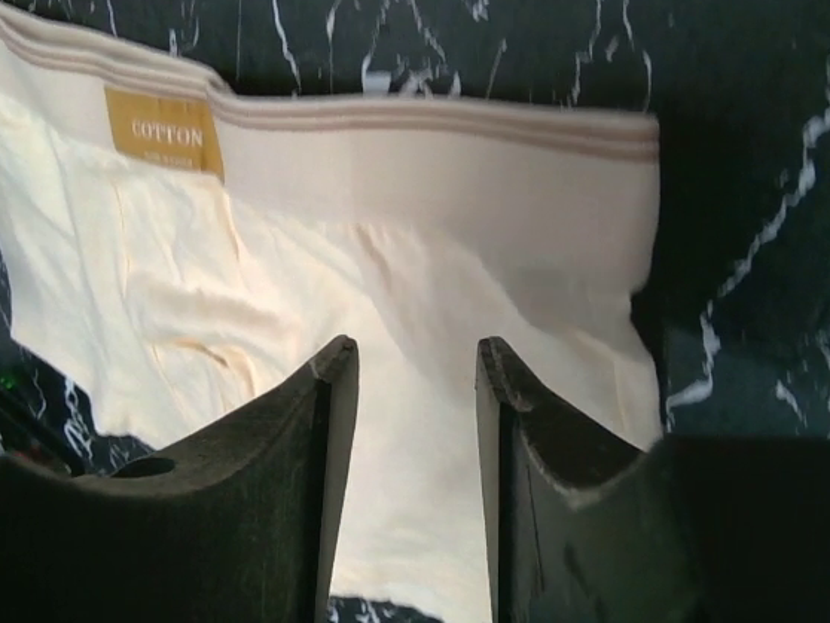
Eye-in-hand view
**Measure the sideways offset of the gold label at pixel (x=159, y=125) from the jaws.**
90 millimetres left

**Measure the sideways offset of the beige fabric at pixel (x=421, y=225) from the jaws.**
1 millimetre right

**how far forward must the claw go to be level with the beige fabric at pixel (x=421, y=225)**
46 millimetres

